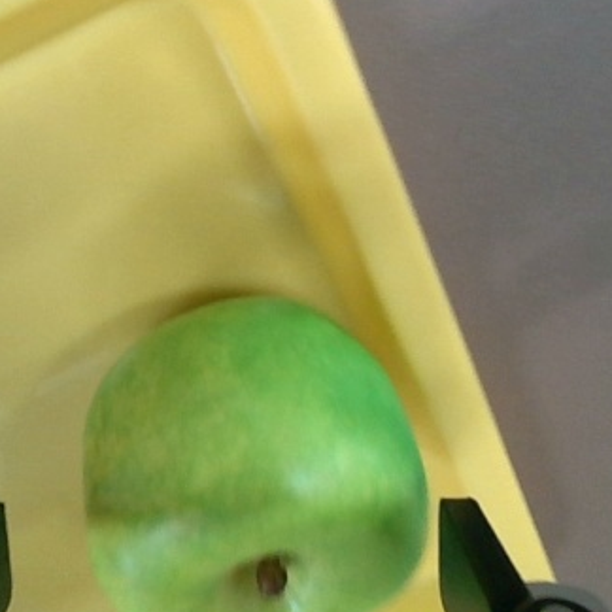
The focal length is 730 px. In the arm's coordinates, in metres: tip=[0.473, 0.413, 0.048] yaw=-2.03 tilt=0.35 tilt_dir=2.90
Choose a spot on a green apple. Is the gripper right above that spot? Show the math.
Green apple: at (252, 476)
Where the gripper would land: (224, 514)
Offset right in the picture ≈ 0.006 m
Offset up in the picture ≈ 0.021 m
Picture right, in the arm's axes = (cos(yaw), sin(yaw)) = (cos(-2.03), sin(-2.03)) = (-0.443, -0.896)
Picture up, in the arm's axes = (-sin(yaw), cos(yaw)) = (0.896, -0.443)
Move = offset right × picture right + offset up × picture up = 0.006 × (-0.443, -0.896) + 0.021 × (0.896, -0.443) = (0.016, -0.015) m
New position = tip + move = (0.473, 0.413) + (0.016, -0.015) = (0.489, 0.398) m
Length of the move = √(0.016² + (-0.015)²) = 0.022 m
Lined up (within 0.02 m)? 0.022 ≥ 0.02, so no
